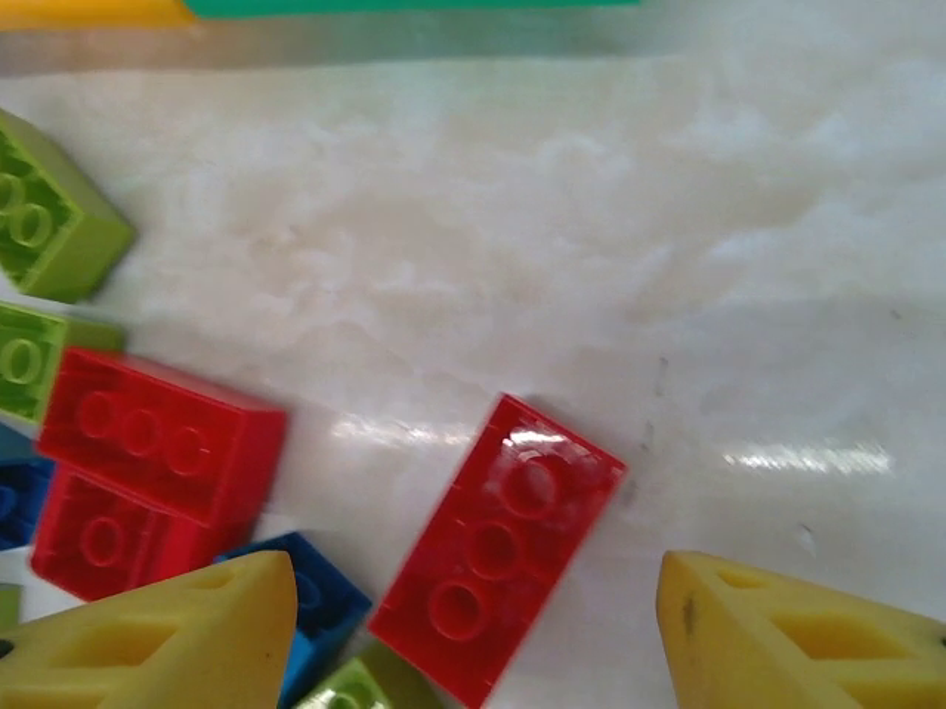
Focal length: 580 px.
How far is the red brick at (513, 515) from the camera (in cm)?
13.2
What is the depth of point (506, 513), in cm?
13.2
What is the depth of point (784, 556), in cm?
13.4
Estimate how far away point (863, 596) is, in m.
0.129
